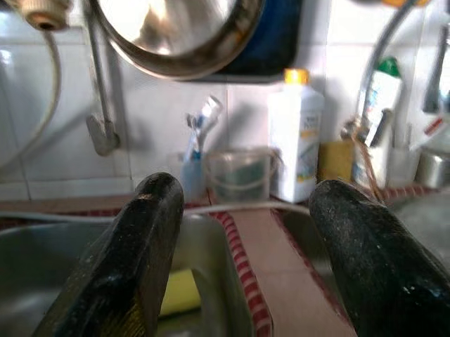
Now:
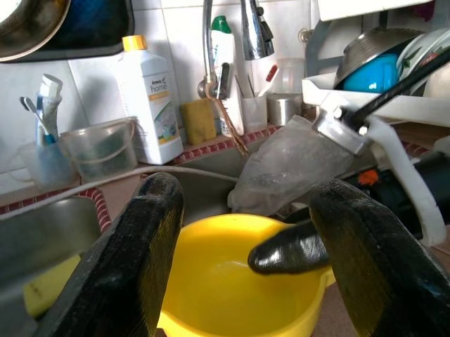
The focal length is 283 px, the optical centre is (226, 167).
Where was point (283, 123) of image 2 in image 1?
[433, 186]
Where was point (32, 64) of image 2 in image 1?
[197, 84]
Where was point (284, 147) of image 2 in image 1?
[437, 216]
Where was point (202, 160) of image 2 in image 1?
hidden
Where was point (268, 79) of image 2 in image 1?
[427, 133]
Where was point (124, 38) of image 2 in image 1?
[287, 71]
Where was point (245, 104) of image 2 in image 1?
[393, 155]
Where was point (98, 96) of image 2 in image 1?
[243, 121]
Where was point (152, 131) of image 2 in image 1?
[293, 167]
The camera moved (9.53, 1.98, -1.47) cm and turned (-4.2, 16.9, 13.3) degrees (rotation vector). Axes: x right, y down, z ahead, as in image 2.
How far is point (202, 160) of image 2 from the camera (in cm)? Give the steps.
In image 1: hidden, so can't triangulate
Depth ≈ 57.7 cm
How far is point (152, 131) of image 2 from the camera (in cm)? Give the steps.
In image 1: (293, 167)
Lens distortion: small
Without the rotation = (293, 167) rotated by (4.2, -16.9, -13.3) degrees = (205, 141)
Parallax in x = 205 - 152 = 53 px
Pixels from centre = 205 - 226 = -21 px
Depth = (focal length × move right - pixels from centre × move ahead) / parallax = (283 × 9.53 - (-21) × (-1.47)) / 53 = (2696.99 - 30.87) / 53 = 2666.12 / 53 = 50.3 cm
